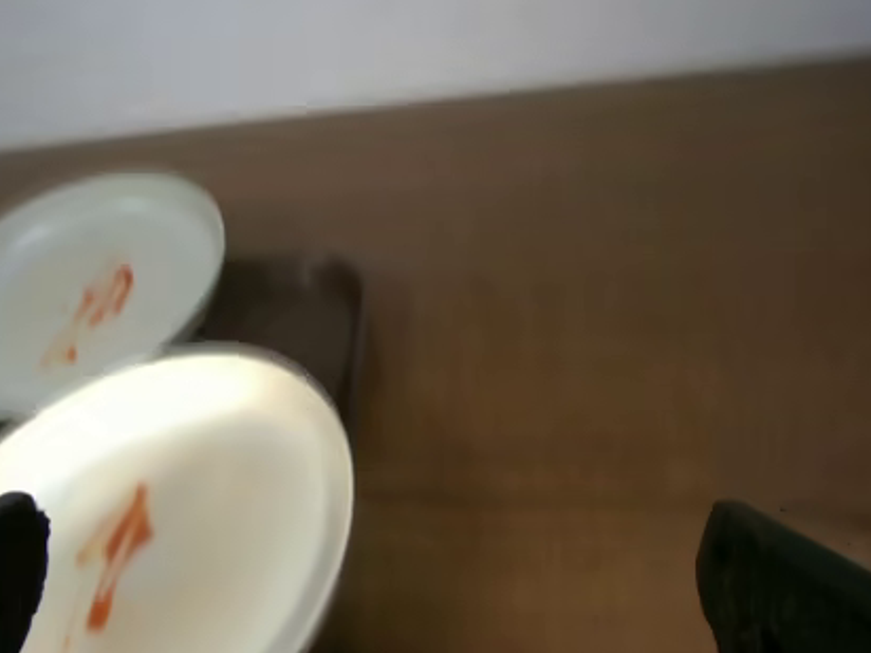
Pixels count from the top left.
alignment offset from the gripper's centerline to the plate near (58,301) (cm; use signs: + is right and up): -19, -11
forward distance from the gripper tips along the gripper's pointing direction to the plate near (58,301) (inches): 11
